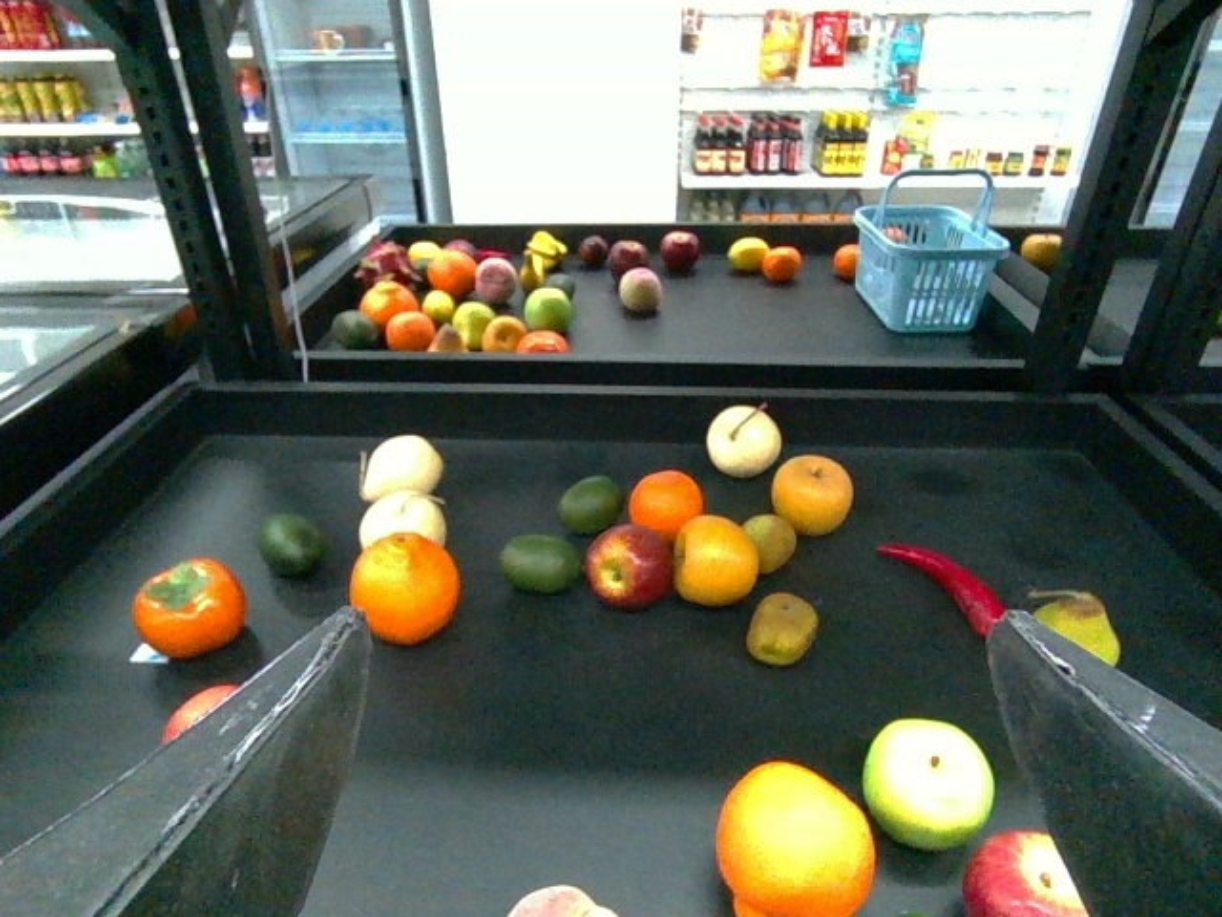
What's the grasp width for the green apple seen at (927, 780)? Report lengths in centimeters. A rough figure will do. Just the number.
9

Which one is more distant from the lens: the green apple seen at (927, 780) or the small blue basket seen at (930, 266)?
small blue basket

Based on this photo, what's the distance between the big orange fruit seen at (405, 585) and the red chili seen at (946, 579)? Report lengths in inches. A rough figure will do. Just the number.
21

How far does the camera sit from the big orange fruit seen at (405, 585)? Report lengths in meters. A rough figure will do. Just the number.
0.66

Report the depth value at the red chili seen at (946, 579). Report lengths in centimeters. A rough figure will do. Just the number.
77

